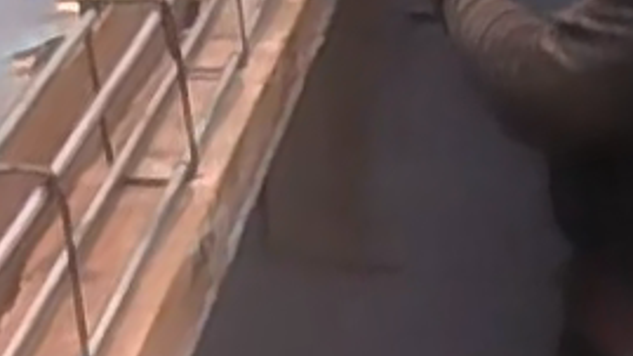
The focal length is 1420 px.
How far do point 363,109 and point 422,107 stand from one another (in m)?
0.08

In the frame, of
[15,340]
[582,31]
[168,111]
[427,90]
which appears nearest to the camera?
[15,340]

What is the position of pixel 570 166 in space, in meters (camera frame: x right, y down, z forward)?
(0.248, -0.011, 1.406)

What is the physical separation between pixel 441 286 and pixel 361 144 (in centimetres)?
22.1

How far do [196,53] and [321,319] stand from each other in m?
0.78

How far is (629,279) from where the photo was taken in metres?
1.46

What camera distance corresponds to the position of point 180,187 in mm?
1016

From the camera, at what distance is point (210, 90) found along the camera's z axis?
1150 mm

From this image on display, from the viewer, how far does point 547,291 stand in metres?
1.87

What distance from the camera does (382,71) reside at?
71.87 inches

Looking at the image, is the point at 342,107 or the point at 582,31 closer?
the point at 582,31

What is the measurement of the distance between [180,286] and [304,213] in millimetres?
952

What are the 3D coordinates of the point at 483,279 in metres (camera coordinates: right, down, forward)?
(0.221, 0.134, 1.899)

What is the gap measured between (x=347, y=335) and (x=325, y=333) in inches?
1.15

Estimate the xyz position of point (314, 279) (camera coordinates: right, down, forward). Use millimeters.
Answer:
(-3, 138, 1938)

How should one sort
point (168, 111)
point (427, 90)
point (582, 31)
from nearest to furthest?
point (168, 111), point (582, 31), point (427, 90)

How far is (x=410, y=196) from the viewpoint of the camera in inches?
73.87

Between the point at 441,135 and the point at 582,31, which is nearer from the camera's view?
the point at 582,31

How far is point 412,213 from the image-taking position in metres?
1.89

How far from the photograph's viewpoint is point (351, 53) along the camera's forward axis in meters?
1.82

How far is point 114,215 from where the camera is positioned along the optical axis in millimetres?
993

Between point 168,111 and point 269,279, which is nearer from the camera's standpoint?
point 168,111

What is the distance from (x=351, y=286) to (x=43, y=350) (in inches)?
43.22
